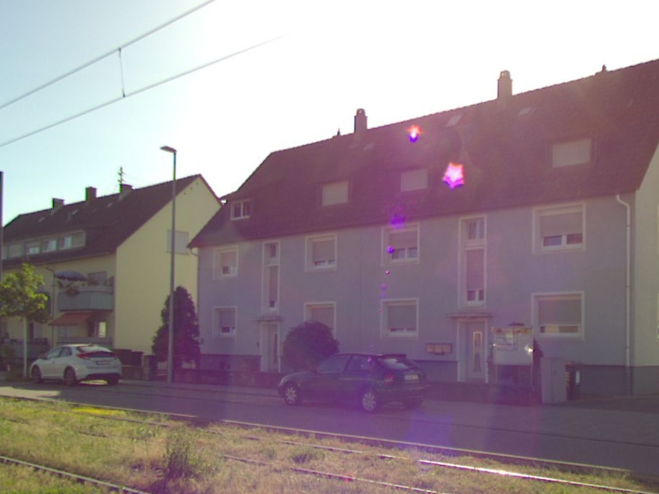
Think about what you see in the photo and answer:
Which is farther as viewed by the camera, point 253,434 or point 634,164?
point 634,164

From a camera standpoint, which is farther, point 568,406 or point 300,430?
point 568,406

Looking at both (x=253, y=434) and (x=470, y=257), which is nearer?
(x=253, y=434)

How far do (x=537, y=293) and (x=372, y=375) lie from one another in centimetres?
982

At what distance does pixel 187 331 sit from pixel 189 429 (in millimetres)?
21611

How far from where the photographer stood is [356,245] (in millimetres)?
30280

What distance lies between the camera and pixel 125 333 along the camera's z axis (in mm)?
43426

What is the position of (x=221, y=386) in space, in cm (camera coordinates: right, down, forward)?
(-377, 479, 2622)

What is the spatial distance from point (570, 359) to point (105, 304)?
28365mm

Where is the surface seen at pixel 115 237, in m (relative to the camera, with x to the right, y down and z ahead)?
(-12.63, -0.51, 45.39)

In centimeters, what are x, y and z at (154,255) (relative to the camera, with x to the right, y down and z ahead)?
(-1038, 51, 4538)

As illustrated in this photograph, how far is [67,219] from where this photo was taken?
5626cm

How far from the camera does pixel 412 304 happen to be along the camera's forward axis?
28353 mm

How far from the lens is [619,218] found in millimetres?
22654

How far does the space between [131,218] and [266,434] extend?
37.9 metres

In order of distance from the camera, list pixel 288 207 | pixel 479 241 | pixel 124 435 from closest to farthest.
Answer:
pixel 124 435 < pixel 479 241 < pixel 288 207

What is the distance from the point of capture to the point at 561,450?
10934 mm

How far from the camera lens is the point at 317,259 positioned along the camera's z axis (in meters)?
32.3

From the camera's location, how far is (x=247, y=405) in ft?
63.2

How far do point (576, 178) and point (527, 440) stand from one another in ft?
45.8

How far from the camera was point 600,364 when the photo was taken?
22.5 m

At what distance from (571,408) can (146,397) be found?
474 inches

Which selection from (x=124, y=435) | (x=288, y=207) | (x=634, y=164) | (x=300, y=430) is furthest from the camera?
(x=288, y=207)
